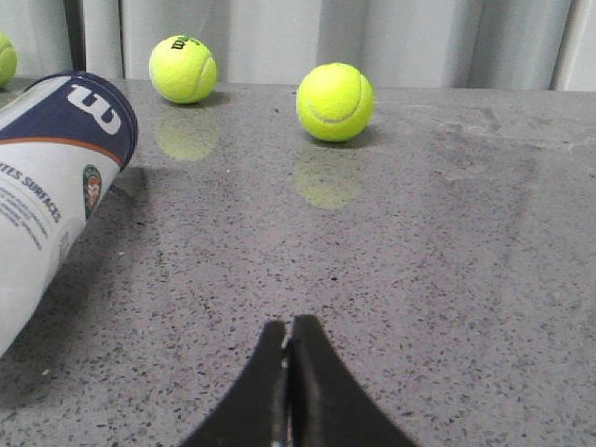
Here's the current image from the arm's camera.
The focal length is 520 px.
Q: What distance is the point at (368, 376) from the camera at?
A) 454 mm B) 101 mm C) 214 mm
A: C)
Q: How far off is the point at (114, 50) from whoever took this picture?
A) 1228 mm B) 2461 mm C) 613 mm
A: C)
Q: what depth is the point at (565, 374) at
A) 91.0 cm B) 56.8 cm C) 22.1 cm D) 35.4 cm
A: C)
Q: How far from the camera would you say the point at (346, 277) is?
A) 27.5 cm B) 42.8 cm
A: A)
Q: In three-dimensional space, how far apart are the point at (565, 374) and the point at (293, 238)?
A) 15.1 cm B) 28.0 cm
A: A)
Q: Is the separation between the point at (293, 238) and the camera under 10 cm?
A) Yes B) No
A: B)
